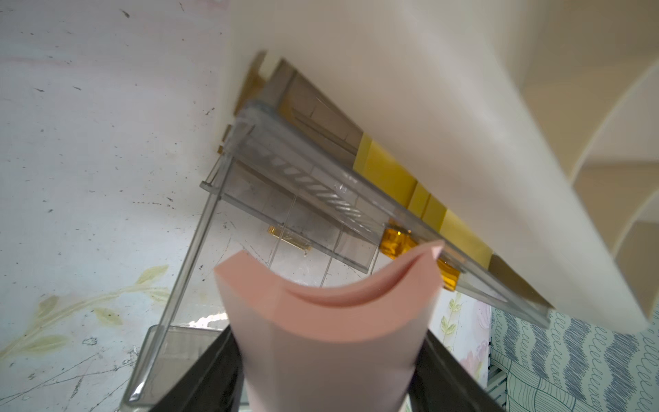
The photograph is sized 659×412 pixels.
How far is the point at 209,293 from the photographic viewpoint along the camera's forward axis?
10.04 inches

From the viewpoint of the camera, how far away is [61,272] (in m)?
0.200

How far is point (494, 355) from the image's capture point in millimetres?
601

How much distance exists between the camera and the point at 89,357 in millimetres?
212

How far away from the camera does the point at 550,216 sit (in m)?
0.062

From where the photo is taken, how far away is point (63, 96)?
195mm

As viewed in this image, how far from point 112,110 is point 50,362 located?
8.40 inches

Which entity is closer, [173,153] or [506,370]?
[173,153]

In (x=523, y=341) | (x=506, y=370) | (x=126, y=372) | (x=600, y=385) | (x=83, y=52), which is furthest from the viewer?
(x=506, y=370)

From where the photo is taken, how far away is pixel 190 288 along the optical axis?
0.808 ft

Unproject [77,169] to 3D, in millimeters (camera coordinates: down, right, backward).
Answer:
(-25, -217, -201)

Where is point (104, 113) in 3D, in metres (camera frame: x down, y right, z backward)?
(-0.073, -0.198, -0.208)

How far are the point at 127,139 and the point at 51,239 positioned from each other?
3.88 inches

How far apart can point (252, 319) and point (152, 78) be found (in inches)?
9.96

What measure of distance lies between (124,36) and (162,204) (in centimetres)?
14.7

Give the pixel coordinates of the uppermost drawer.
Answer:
(310, 182)

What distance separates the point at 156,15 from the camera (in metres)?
0.221

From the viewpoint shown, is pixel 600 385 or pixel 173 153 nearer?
pixel 173 153
